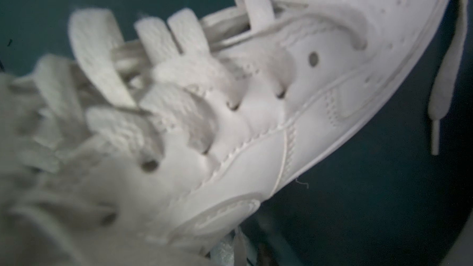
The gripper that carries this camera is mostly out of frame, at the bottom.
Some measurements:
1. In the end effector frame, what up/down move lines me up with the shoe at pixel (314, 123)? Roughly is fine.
Up 0.07 meters.
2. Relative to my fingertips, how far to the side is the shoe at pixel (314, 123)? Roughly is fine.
Right 0.03 meters.
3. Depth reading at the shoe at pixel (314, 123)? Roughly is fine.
Roughly 0.07 meters.
